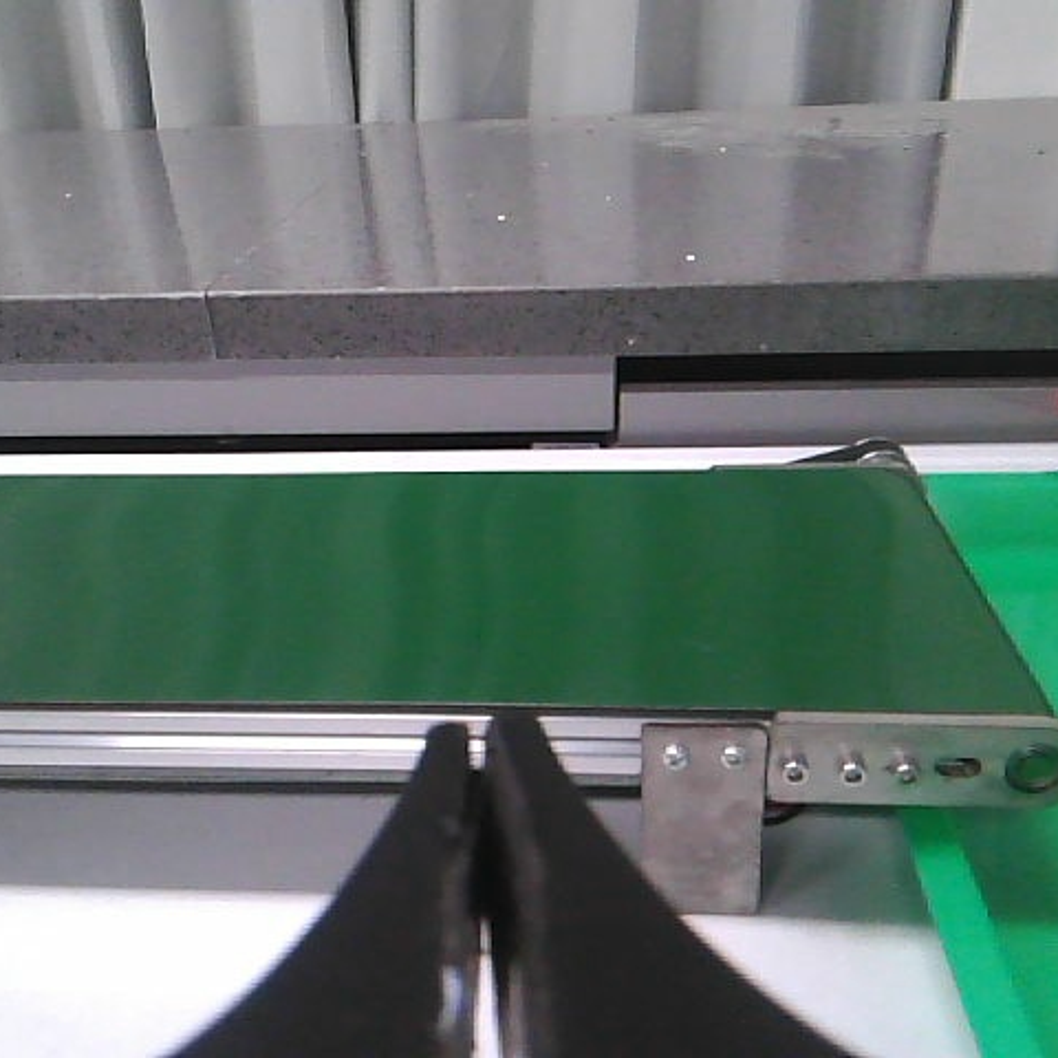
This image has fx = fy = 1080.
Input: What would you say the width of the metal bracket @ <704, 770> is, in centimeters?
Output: 3.4 centimeters.
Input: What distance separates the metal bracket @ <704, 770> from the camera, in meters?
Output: 0.304 meters.
